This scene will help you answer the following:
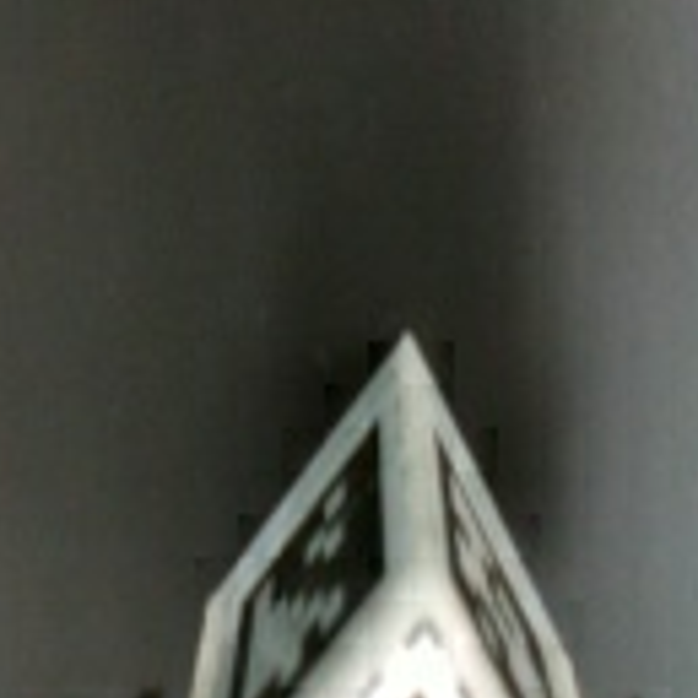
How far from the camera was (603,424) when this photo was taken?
0.095 meters

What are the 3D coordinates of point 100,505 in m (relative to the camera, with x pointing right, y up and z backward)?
(-0.029, -0.010, -0.098)

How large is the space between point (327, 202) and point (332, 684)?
1.27 inches

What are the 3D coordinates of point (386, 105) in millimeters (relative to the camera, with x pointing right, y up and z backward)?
(4, 14, -89)

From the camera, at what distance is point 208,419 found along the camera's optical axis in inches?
3.76

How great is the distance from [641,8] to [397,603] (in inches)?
1.76

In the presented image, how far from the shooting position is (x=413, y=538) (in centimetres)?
6.8

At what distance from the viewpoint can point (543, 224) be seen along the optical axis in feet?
0.299

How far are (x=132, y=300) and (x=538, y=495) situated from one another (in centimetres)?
4.7

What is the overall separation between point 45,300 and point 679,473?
2.79 inches

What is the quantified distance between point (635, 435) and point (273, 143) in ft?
0.144

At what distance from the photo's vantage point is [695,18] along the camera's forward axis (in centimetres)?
8.7

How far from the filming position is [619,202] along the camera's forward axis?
0.091 metres

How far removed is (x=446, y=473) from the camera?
0.082 m

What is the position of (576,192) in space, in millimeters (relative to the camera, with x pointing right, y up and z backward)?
(24, 9, -90)

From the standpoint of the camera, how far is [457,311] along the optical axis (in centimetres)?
9.3

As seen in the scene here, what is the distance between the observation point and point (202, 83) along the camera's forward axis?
0.089m

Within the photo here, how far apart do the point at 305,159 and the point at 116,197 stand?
0.020 m
